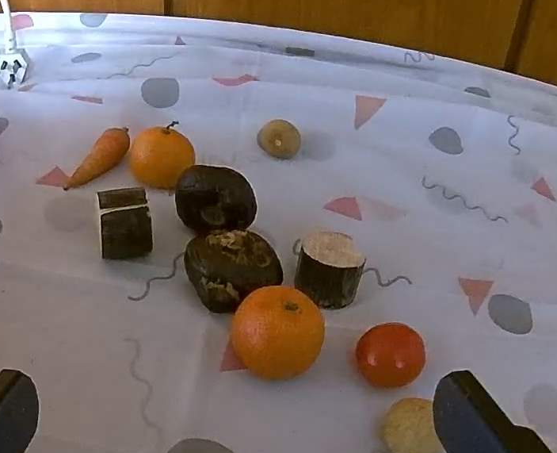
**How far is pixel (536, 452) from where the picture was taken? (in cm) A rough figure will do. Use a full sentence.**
From where the picture was taken, pixel (536, 452) is about 7 cm away.

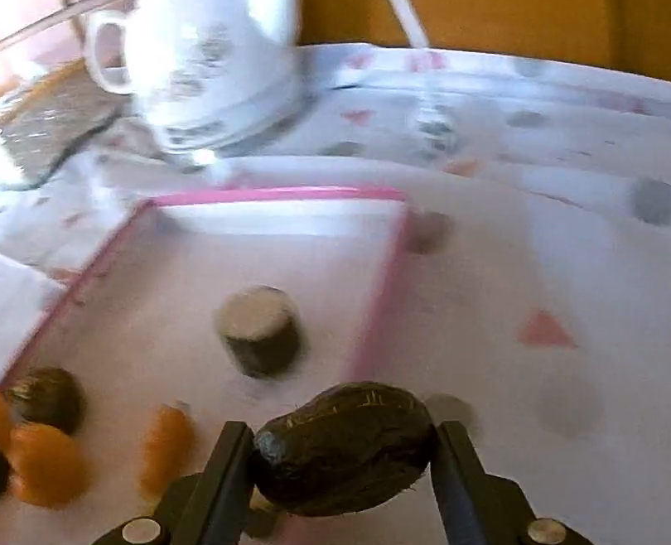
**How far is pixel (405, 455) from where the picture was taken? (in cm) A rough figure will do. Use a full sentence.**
From where the picture was taken, pixel (405, 455) is about 11 cm away.

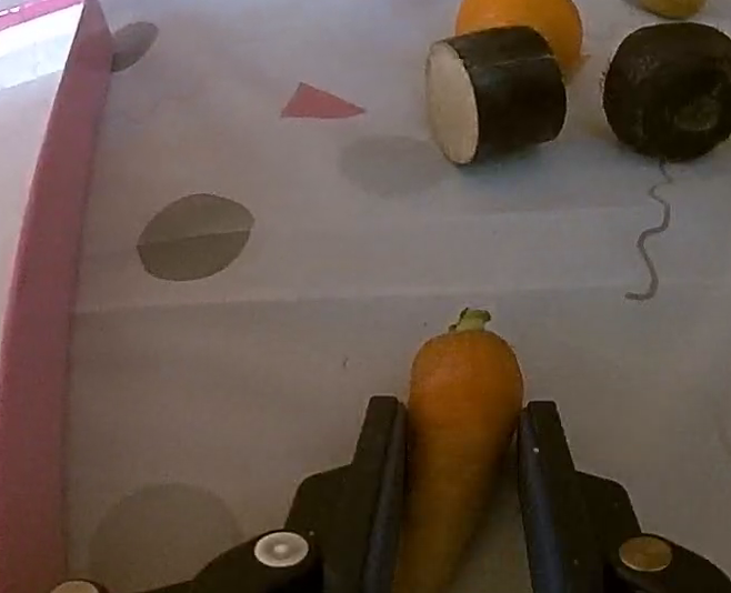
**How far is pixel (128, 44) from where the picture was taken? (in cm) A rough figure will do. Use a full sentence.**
From where the picture was taken, pixel (128, 44) is about 24 cm away.

